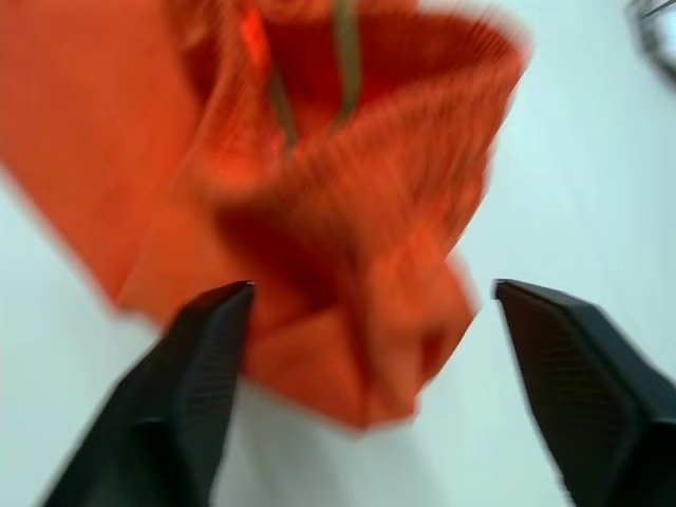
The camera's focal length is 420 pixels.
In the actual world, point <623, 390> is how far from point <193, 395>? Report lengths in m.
roughly 0.065 meters
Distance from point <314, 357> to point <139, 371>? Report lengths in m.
Estimated: 0.047 meters.
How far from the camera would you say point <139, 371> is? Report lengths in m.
It's roughly 0.066 meters from the lens.
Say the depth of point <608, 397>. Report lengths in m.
Looks like 0.063 meters.
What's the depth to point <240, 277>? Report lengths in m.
Somewhere near 0.105 meters.
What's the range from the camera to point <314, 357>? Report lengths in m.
0.104 meters from the camera.
